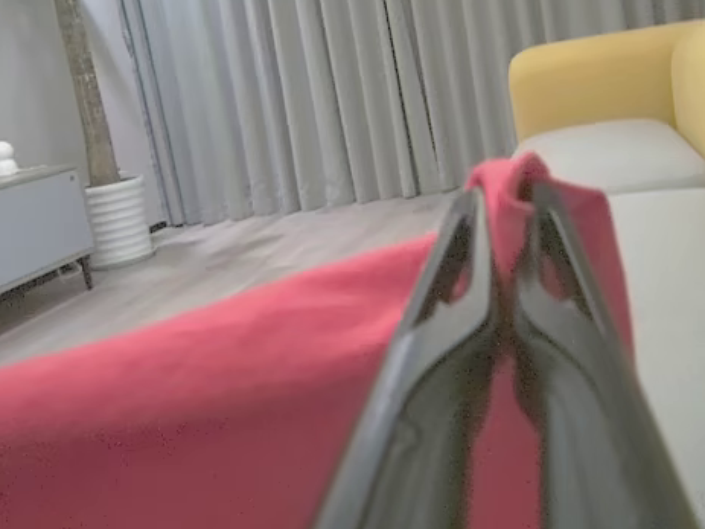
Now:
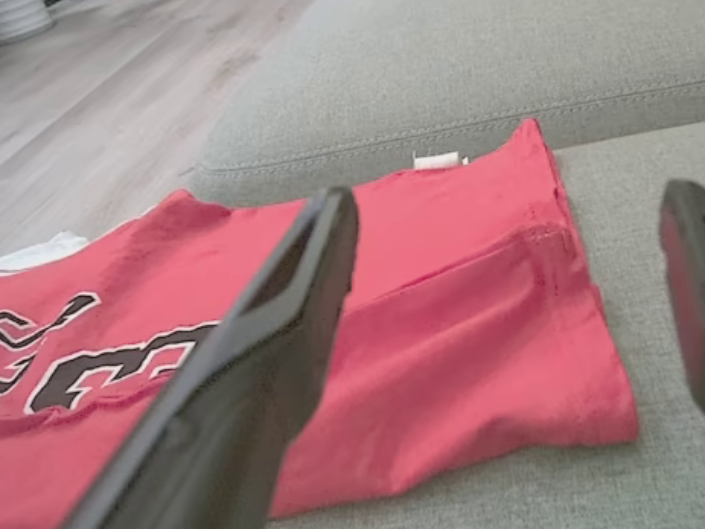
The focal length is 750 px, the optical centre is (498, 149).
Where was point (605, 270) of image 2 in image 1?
out of view
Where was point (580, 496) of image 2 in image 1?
out of view
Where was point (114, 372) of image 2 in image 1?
out of view
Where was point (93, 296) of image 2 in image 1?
out of view
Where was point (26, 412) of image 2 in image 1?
out of view
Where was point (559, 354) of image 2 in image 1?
out of view
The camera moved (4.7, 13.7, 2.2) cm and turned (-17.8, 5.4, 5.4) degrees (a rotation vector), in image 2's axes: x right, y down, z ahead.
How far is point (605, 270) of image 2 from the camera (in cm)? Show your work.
In image 1: out of view, so can't triangulate
Estimated depth ≈ 29.4 cm
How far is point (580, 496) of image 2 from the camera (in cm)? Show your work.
In image 1: out of view, so can't triangulate
Estimated depth ≈ 20.7 cm
